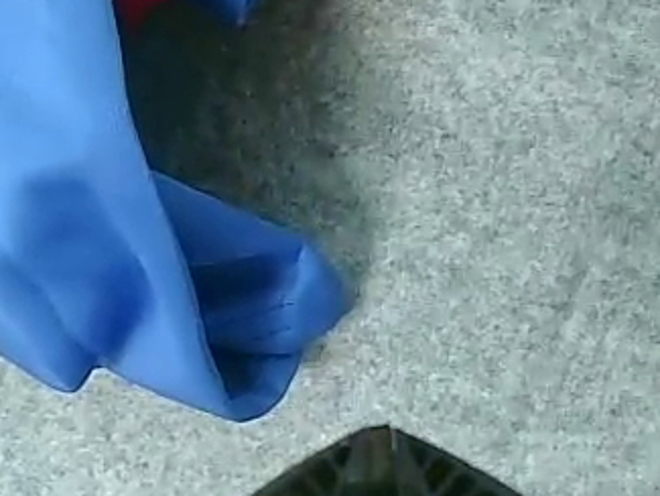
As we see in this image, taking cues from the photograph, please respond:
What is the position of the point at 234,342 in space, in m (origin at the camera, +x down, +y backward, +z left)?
(0.025, -0.246, 0.025)

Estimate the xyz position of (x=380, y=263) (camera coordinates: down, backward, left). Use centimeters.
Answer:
(0.4, -26.2, -1.4)

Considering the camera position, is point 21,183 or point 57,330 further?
point 57,330

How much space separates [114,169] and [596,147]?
0.428 ft

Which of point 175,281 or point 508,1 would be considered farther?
point 508,1

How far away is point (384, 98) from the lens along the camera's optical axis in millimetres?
261

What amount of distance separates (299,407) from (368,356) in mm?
26

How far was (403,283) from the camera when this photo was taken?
10.28 inches

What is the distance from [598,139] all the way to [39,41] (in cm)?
14.2

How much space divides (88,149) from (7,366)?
0.405 feet

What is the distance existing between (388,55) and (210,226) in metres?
0.08

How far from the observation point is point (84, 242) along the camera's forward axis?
21.3cm

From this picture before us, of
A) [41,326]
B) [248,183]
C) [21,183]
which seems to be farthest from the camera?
[248,183]

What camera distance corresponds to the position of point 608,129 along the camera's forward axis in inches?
9.73

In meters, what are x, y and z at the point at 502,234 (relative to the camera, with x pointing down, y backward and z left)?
(-0.004, -0.255, -0.048)

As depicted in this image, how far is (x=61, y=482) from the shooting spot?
0.936 feet

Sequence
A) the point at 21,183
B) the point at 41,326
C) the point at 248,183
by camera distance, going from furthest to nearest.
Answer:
the point at 248,183 → the point at 41,326 → the point at 21,183

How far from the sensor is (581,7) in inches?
9.79

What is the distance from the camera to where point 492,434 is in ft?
0.84

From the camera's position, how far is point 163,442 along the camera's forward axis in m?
0.28

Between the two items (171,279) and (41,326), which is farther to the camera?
(41,326)

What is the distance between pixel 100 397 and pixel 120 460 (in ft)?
0.07

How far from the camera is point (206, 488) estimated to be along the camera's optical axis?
0.906ft
